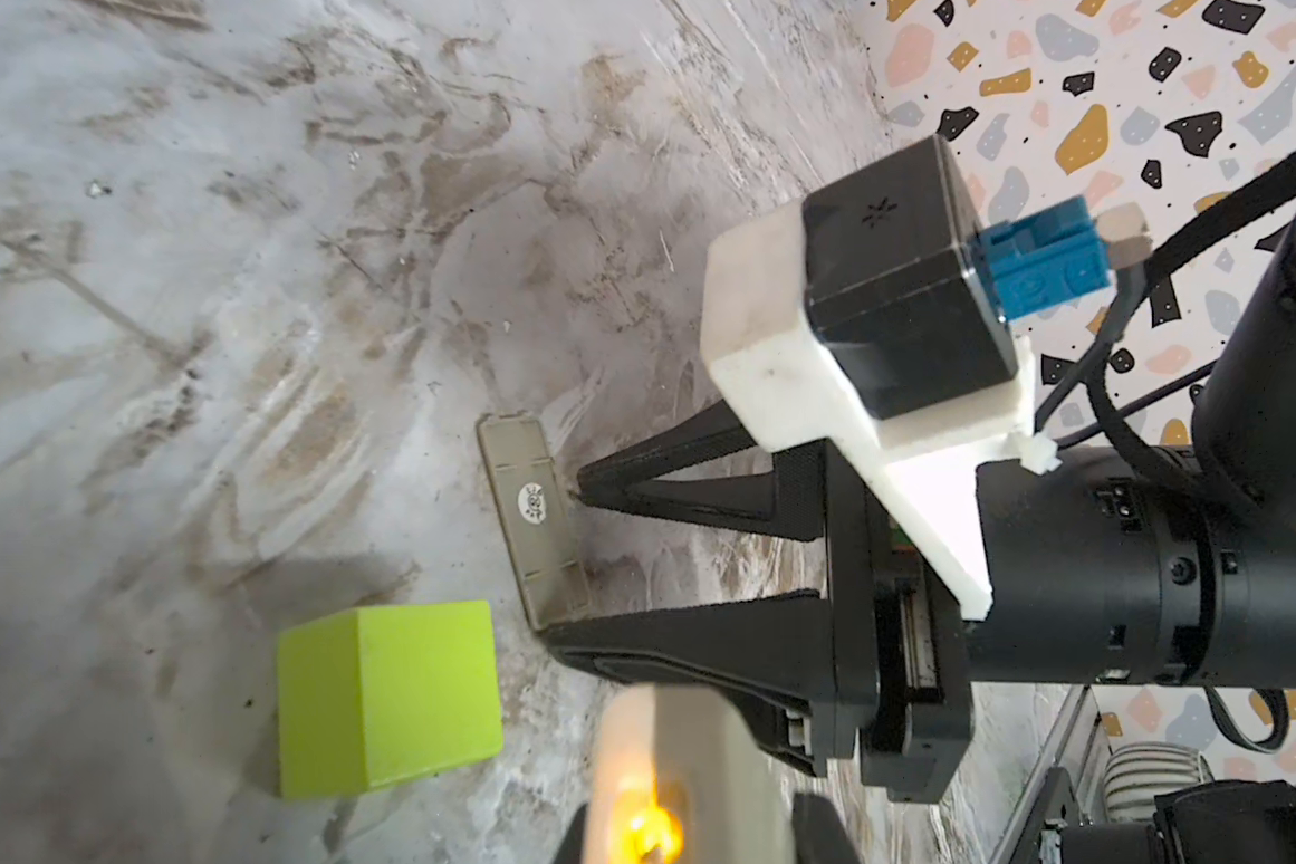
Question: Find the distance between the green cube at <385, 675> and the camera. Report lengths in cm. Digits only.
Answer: 14

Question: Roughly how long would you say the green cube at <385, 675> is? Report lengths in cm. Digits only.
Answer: 4

